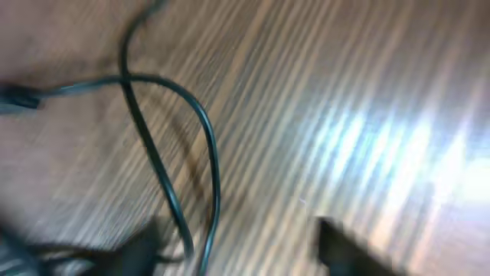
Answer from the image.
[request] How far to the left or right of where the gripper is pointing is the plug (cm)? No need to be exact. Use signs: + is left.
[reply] 10
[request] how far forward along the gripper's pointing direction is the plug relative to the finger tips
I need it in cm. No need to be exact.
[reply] 3
